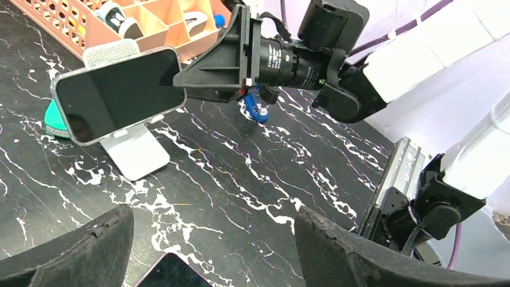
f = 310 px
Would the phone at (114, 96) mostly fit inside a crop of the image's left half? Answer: Yes.
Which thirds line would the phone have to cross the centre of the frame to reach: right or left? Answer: Right.
